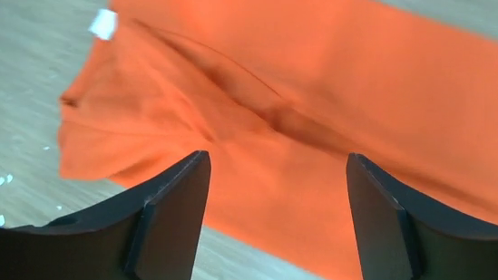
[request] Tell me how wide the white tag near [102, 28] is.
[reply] 22 mm
